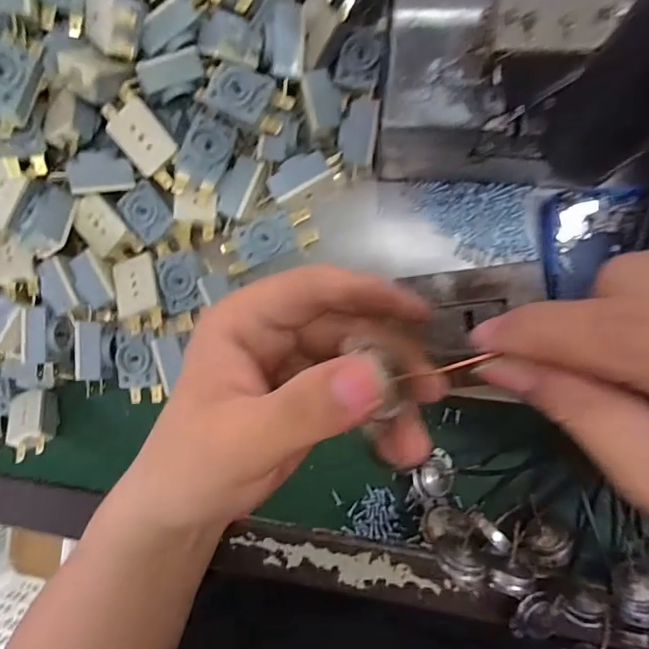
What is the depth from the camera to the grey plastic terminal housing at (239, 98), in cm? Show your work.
Edge pixels: (210, 76), (284, 119)
Real size parallel to the image plane ≈ 4.9 cm
Size in the image = √((284 − 210)² + (119 − 76)²) = 86 px
Focal length ≈ 470 px
Distance = focal length × real size ÷ size in the image = 470 × 4.9 ÷ 86 = 26.8 cm
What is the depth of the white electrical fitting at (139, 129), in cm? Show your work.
Edge pixels: (104, 105), (171, 187)
Real size parallel to the image plane ≈ 6.4 cm
Size in the image = √((171 − 104)² + (187 − 105)²) = 106 px
Distance = focal length × real size ÷ size in the image = 470 × 6.4 ÷ 106 = 28.4 cm
